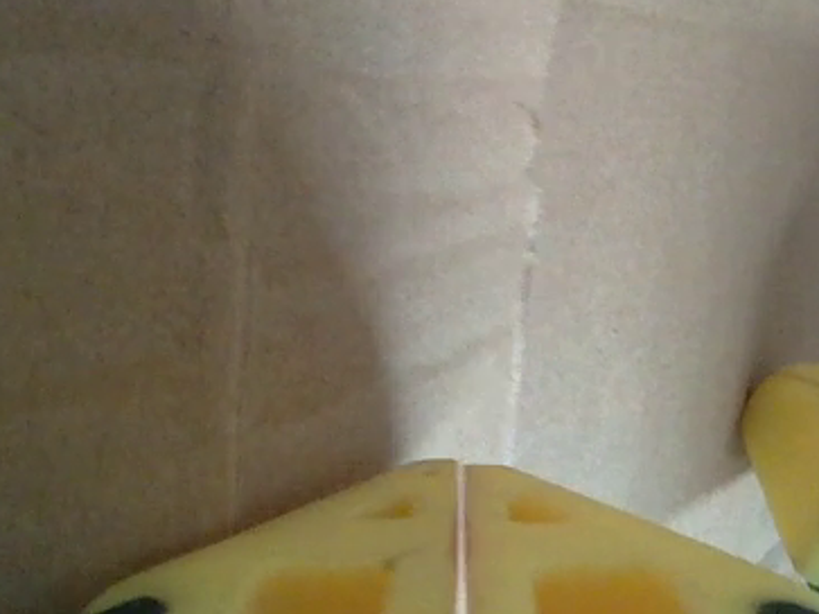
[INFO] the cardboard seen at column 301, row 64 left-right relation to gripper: left
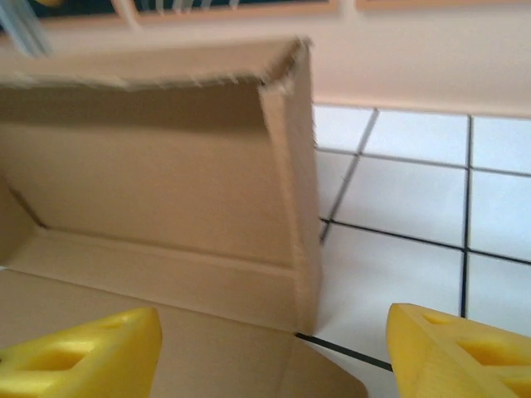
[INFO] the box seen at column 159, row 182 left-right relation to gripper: left
